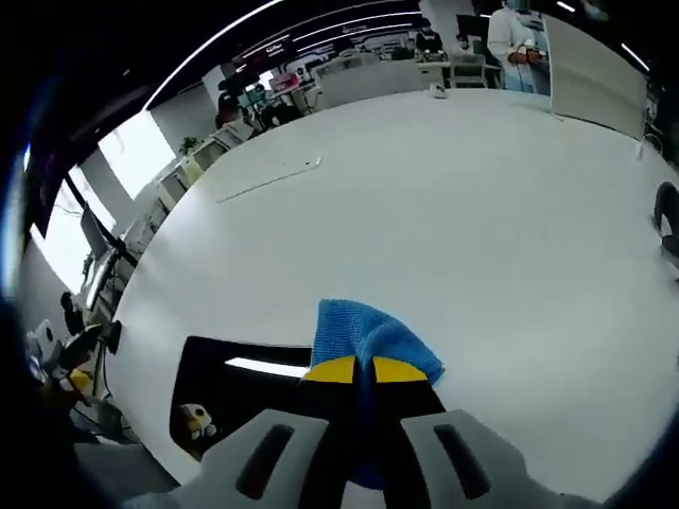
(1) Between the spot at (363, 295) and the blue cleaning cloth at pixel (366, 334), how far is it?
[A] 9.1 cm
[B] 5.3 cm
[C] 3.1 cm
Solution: A
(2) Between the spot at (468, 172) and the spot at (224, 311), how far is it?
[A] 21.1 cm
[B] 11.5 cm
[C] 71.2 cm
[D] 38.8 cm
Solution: D
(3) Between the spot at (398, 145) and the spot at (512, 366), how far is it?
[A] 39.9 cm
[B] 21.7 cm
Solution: A
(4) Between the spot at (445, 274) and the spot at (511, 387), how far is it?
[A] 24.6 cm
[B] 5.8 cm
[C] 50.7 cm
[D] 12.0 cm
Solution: D
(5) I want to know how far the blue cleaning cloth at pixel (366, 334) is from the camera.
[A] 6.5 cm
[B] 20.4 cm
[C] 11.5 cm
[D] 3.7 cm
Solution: C
